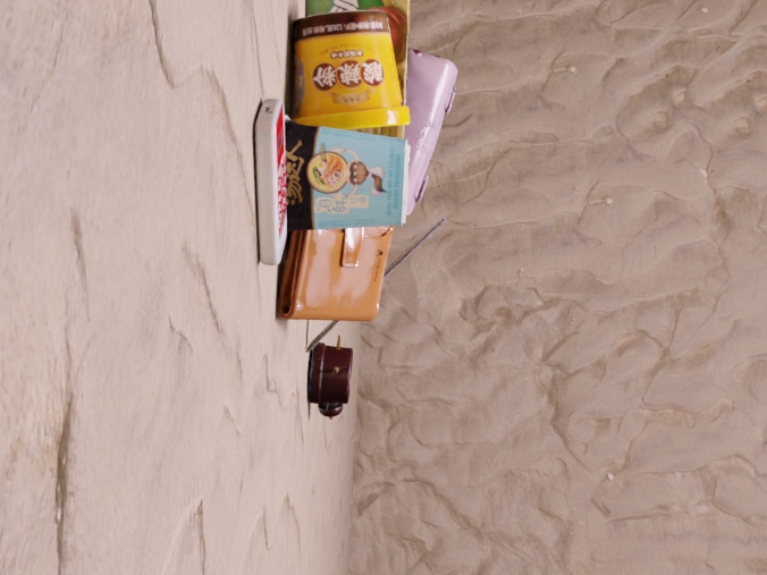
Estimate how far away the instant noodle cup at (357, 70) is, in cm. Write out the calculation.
Edge pixels: (353, 11), (353, 129)
Physical span across the line of sight ≈ 11.7 cm
Span in pixels = 129 - 11 = 118 px
Focal length ≈ 1040 px
Depth = focal length × physical span / span in pixels = 1040 × 11.7 / 118 = 103.1 cm
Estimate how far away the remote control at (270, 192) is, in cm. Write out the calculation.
Edge pixels: (270, 98), (272, 266)
Physical span across the line of sight ≈ 13.7 cm
Span in pixels = √((272 - 270)² + (266 - 98)²) = 168 px
Depth = focal length × physical span / span in pixels = 1040 × 13.7 / 168 = 84.8 cm
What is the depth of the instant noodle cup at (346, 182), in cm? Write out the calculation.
Edge pixels: (286, 173), (407, 174)
Physical span across the line of sight ≈ 10.9 cm
Span in pixels = √((407 - 286)² + (174 - 173)²) = 121 px
Depth = focal length × physical span / span in pixels = 1040 × 10.9 / 121 = 93.7 cm
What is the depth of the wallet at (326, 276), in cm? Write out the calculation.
Edge pixels: (280, 271), (385, 271)
Physical span across the line of sight ≈ 10.5 cm
Span in pixels = 385 - 280 = 105 px
Depth = focal length × physical span / span in pixels = 1040 × 10.5 / 105 = 104.0 cm
